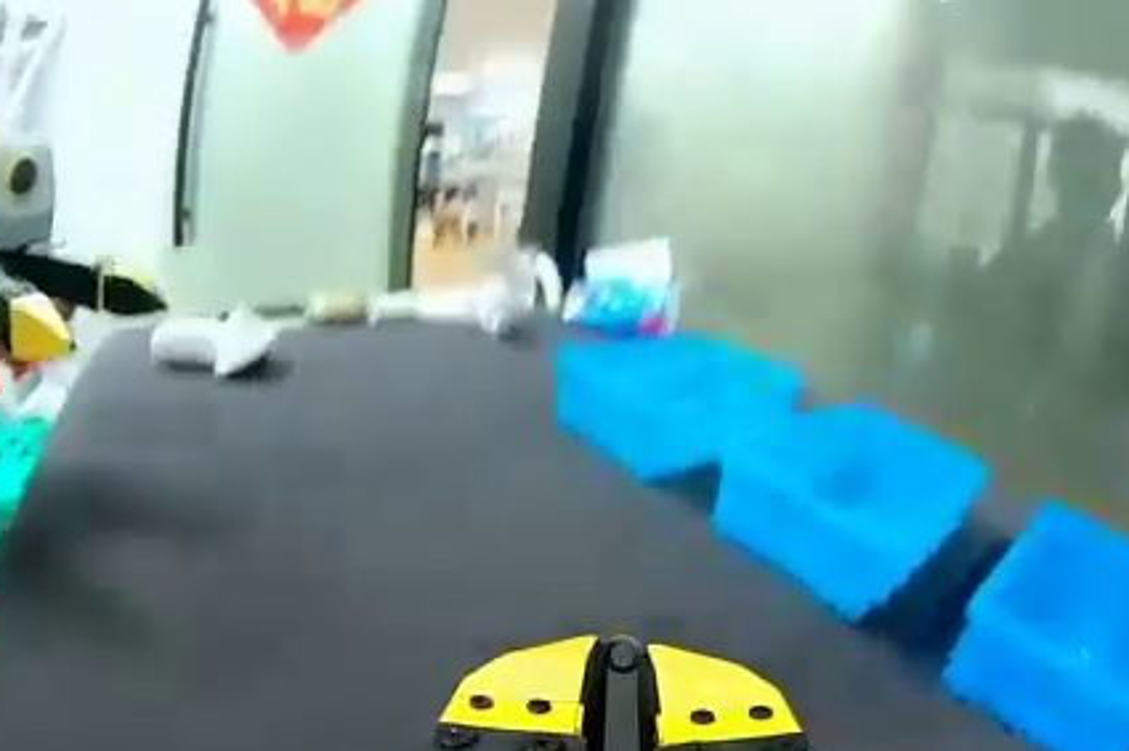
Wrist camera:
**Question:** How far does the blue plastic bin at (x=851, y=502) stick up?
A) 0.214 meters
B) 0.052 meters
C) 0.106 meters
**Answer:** B

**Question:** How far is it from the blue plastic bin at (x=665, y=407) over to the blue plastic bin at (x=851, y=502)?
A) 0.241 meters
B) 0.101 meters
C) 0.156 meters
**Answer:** C

